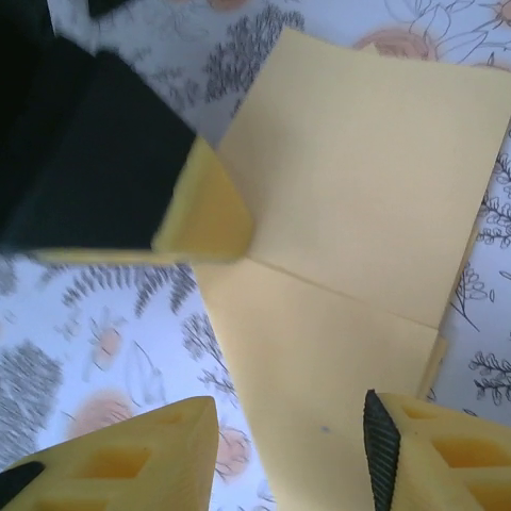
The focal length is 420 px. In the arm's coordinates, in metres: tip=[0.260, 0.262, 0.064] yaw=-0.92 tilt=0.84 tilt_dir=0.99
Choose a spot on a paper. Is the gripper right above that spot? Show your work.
Paper: at (360, 167)
Spot straight below the gripper: (347, 409)
Error right in the picture ≈ 0.012 m
Error up in the picture ≈ 0.087 m
Picture right, in the arm's axes = (cos(yaw), sin(yaw)) = (cos(-0.92), sin(-0.92)) = (0.606, -0.796)
Picture up, in the arm's axes = (-sin(yaw), cos(yaw)) = (0.796, 0.606)
Move = error right × picture right + error up × picture up = 0.012 × (0.606, -0.796) + 0.087 × (0.796, 0.606) = (0.077, 0.043) m
Target = tip + move = (0.260, 0.262) + (0.077, 0.043) = (0.337, 0.305) m
Distance to move = √(0.077² + 0.043²) = 0.088 m
Lined up (within 0.02 m)? 0.088 ≥ 0.02, so no
